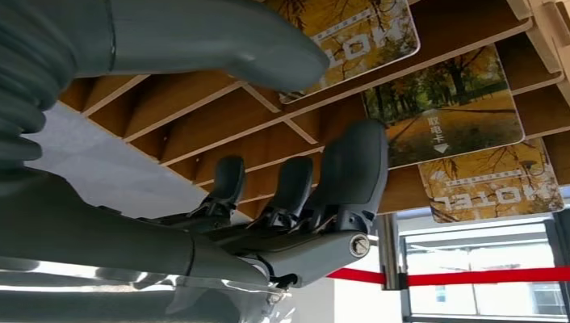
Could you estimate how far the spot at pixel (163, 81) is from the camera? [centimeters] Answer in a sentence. The spot at pixel (163, 81) appears at a camera distance of 20.1 centimetres.
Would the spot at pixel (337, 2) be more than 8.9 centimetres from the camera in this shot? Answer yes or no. yes
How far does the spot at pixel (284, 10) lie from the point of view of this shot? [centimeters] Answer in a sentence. The range from the camera to the spot at pixel (284, 10) is 13.6 centimetres.
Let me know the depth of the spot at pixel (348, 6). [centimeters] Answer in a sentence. The spot at pixel (348, 6) appears at a camera distance of 12.4 centimetres.
